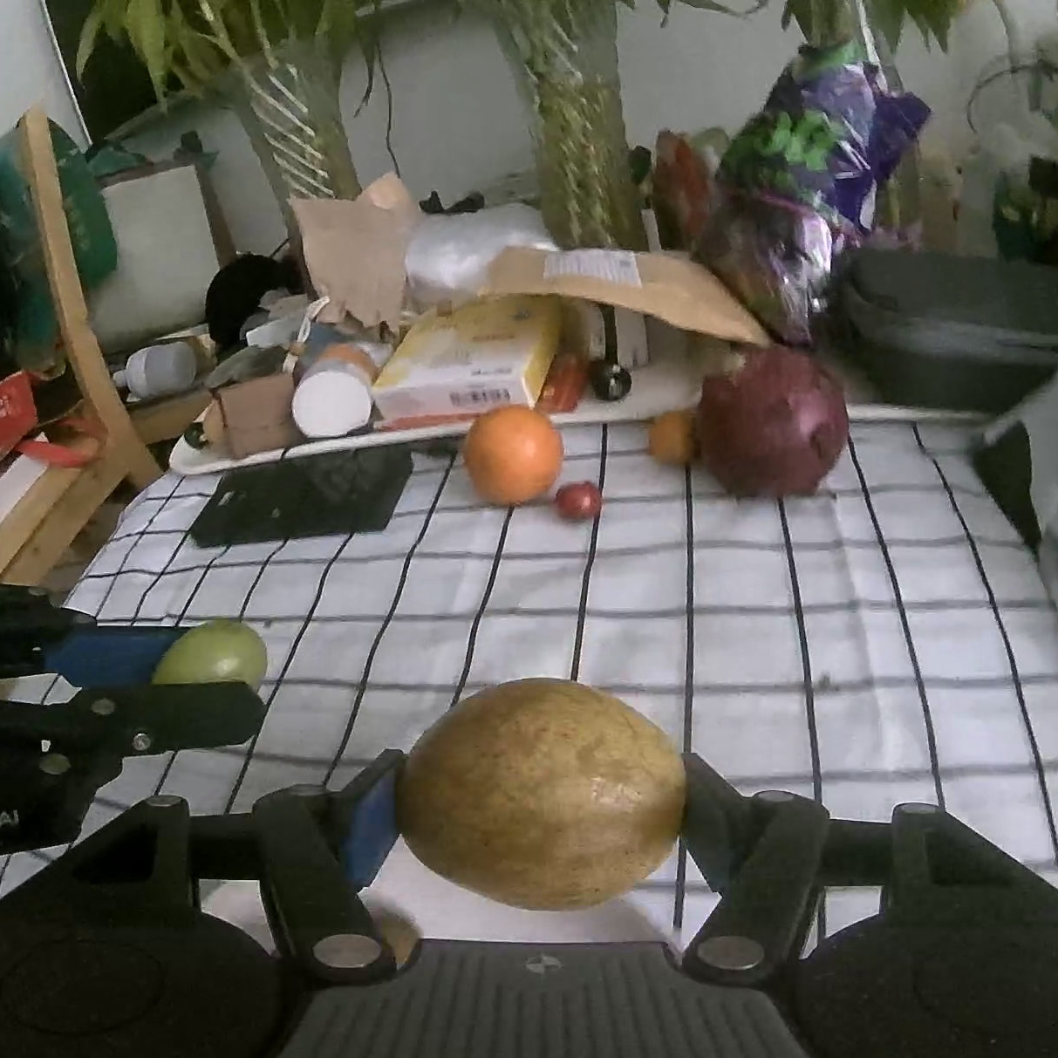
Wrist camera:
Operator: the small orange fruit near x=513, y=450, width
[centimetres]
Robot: ~5.0 centimetres.
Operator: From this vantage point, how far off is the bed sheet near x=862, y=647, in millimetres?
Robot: ~242 millimetres.
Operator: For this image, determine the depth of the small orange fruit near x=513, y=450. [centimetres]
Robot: ~31.6 centimetres.
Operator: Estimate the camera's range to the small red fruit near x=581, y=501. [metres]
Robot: ~0.319 metres.
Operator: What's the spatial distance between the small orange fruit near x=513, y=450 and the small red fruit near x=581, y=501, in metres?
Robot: ~0.042 metres.
